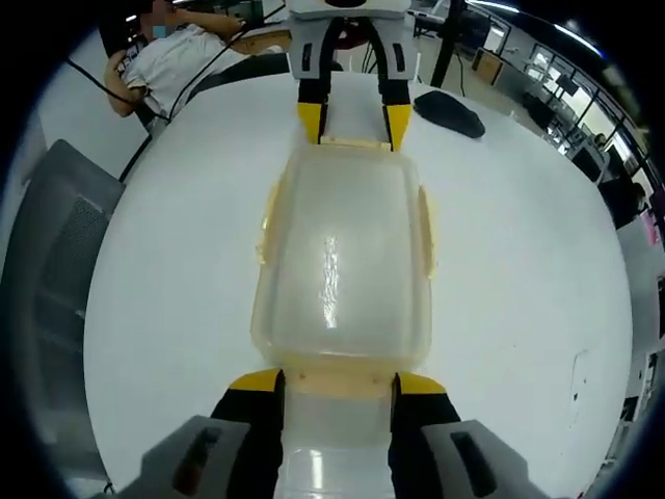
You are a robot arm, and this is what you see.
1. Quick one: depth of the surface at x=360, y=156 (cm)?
Approx. 18.3 centimetres.
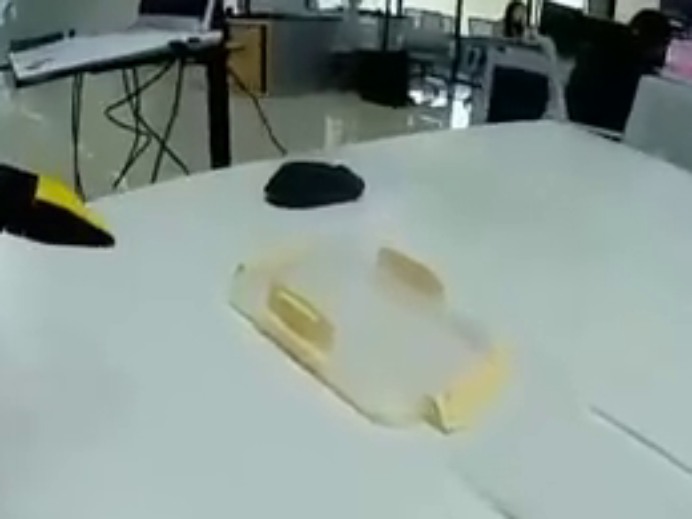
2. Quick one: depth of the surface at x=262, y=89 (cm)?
Approx. 461.3 centimetres.
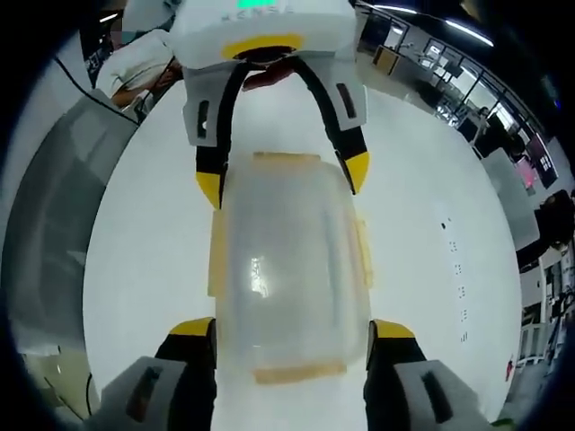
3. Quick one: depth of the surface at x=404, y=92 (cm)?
Approx. 243.4 centimetres.
